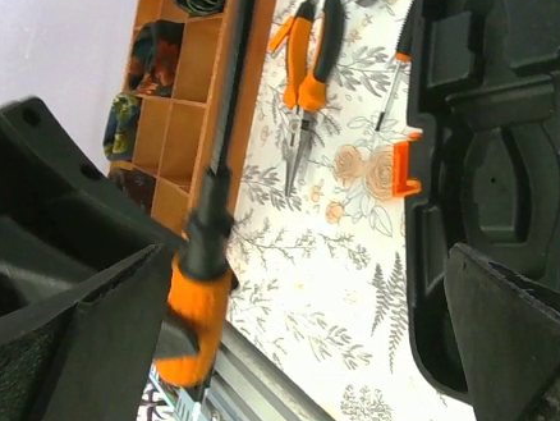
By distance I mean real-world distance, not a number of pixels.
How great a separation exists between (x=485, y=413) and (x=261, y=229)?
0.355 metres

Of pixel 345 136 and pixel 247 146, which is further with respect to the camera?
pixel 247 146

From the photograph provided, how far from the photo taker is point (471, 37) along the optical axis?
0.267 metres

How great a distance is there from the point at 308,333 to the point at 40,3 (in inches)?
23.02

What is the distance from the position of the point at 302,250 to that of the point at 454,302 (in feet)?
0.909

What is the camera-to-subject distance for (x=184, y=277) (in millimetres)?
177

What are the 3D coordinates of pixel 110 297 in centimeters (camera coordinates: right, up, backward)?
(-3.5, -1.8, -10.6)

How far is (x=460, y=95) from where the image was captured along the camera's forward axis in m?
0.281

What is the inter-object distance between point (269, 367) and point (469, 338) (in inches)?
13.17

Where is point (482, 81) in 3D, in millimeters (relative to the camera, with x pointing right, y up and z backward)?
(113, 72, -269)

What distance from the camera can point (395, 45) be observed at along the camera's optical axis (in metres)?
0.344

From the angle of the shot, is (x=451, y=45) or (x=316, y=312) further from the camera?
(x=316, y=312)

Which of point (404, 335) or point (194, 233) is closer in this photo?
point (194, 233)

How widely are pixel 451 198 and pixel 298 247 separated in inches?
6.47

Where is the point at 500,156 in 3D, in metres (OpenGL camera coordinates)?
(0.115, 0.028, -0.253)

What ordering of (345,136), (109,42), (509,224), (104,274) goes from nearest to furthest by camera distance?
(104,274), (509,224), (345,136), (109,42)

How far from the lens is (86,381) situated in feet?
0.314

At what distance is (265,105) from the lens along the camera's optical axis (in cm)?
47.4

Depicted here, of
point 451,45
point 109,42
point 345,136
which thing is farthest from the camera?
point 109,42

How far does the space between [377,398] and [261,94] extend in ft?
0.953

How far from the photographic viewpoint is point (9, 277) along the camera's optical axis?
0.197 metres

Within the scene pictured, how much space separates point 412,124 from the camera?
0.284m

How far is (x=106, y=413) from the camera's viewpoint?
10.5 centimetres
